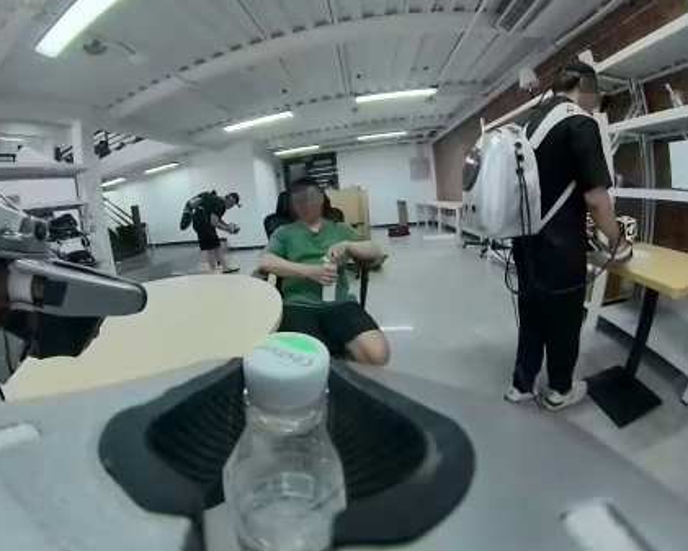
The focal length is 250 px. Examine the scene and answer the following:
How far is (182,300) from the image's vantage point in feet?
2.61

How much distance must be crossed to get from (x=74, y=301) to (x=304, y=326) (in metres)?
1.02

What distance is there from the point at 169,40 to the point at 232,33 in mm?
631

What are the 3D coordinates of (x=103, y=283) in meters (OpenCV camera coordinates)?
(-0.180, 0.012, 0.134)

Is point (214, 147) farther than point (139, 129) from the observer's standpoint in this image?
Yes

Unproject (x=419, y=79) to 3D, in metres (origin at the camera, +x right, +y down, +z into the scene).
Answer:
(1.309, -2.958, 3.187)

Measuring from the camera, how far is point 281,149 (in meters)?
4.44

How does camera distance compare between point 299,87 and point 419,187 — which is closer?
point 299,87

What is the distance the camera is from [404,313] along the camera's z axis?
226.7 cm

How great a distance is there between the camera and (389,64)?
8.850 feet

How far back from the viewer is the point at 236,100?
2954mm

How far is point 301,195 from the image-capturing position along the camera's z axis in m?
1.28

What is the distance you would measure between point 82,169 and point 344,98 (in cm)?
401.8

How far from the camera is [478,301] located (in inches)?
91.22

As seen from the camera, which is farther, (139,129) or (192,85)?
(139,129)

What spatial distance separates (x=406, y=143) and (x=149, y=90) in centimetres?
474.5

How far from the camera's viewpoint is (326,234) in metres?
1.34

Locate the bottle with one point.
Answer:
(283, 476)
